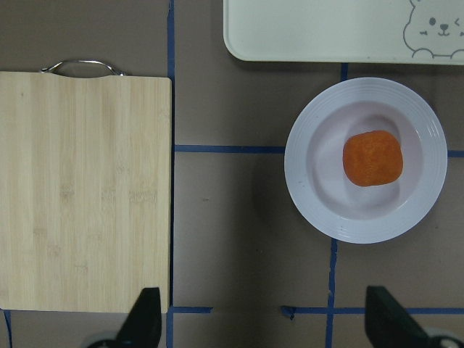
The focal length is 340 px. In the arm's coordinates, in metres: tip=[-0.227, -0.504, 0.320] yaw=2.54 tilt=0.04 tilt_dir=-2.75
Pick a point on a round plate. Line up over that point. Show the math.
Round plate: pixel (351, 213)
Going straight down, the gripper lands at: (237, 199)
Offset right in the picture ≈ 0.163 m
Offset up in the picture ≈ -0.022 m
Picture right, in the arm's axes = (cos(yaw), sin(yaw)) = (cos(2.54), sin(2.54)) = (-0.824, 0.566)
Picture up, in the arm's axes = (-sin(yaw), cos(yaw)) = (-0.566, -0.824)
Move = offset right * picture right + offset up * picture up = 0.163 * (-0.824, 0.566) + (-0.022) * (-0.566, -0.824) = (-0.122, 0.110) m
Target = tip + move = (-0.227, -0.504) + (-0.122, 0.110) = (-0.349, -0.394) m
Distance to move = sqrt((-0.122)^2 + 0.110^2) = 0.164 m
Lined up before the move (within 0.02 m)? 0.164 >= 0.02, so no
